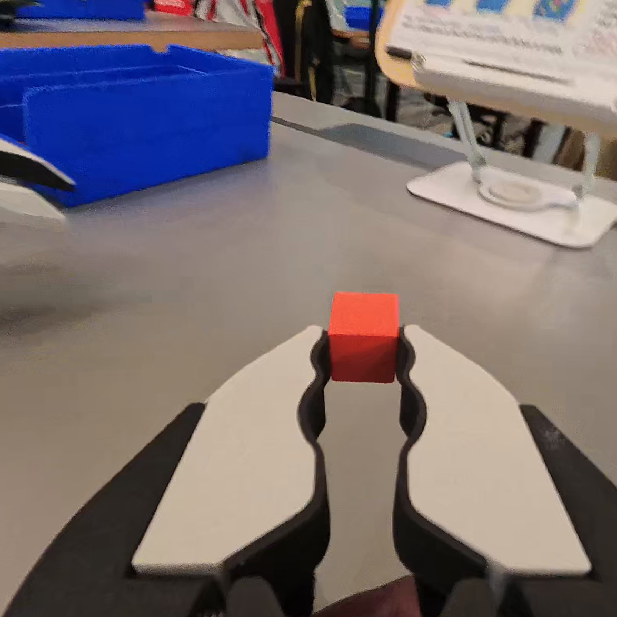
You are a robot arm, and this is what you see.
How much farther than the spot at pixel <27, 599> is the spot at pixel <599, 251> from the camera?
34.4 cm
Roughly how much farther back than the spot at pixel <380, 507> is the spot at pixel <90, 312>?
13.5 cm
Depth to the spot at pixel <98, 548>, please.
6.5 cm
Could you estimate how far the spot at pixel <401, 525> is from the camera?
6.6 cm
How far off is the spot at pixel <458, 558> from whoever took this picture?
5.9 cm
Can you estimate how far the spot at pixel <27, 599> is from the spot at pixel <380, 507>?
15.7 cm
